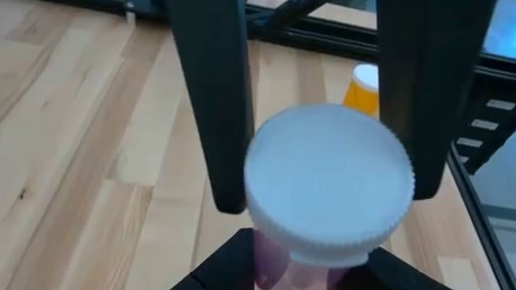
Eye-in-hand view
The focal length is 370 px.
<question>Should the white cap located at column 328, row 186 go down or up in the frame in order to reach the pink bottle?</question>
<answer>Down.</answer>
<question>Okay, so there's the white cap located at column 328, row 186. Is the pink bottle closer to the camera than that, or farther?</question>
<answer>Farther.</answer>
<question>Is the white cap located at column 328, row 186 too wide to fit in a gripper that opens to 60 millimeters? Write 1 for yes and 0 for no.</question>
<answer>0</answer>
